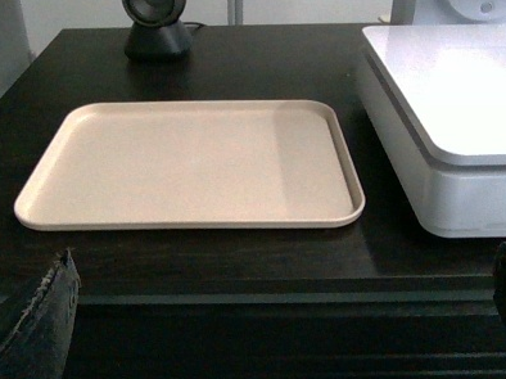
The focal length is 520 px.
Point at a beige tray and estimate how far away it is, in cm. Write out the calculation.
Position in the image: (161, 165)
Edge pixels: (36, 166), (350, 163)
Apparent size = √((350 - 36)² + (166 - 163)²) = 314 px
True size ≈ 29.8 cm
Depth = focal length · true size / apparent size = 520 · 29.8 / 314 = 49.4 cm
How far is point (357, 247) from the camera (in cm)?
40.4
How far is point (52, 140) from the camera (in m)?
0.559
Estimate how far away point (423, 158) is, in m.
0.386
